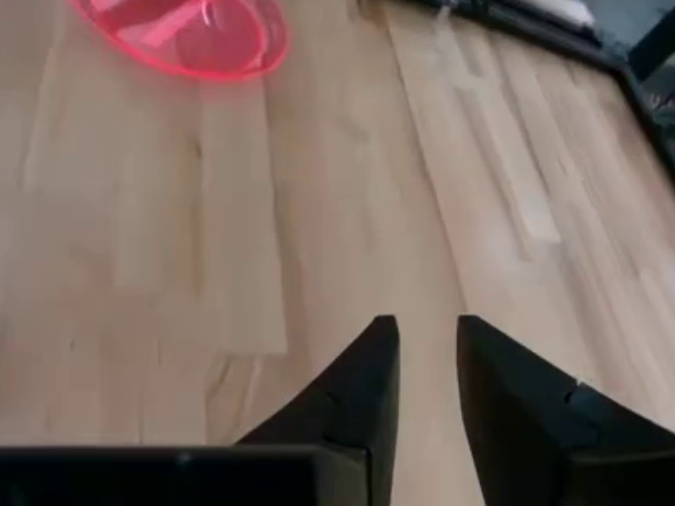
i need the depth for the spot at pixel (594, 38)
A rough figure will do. 73 centimeters.
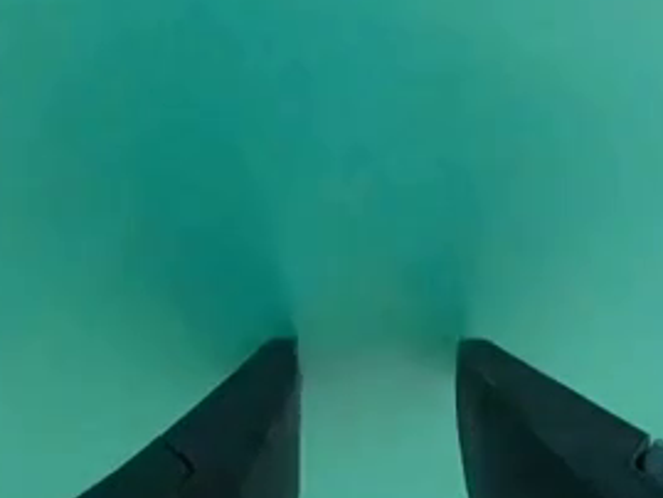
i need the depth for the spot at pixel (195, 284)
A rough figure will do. 11 centimeters.
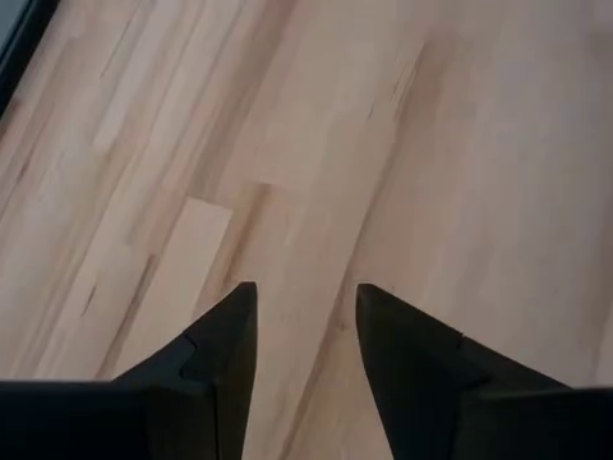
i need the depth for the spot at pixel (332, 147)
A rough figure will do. 29 centimeters.
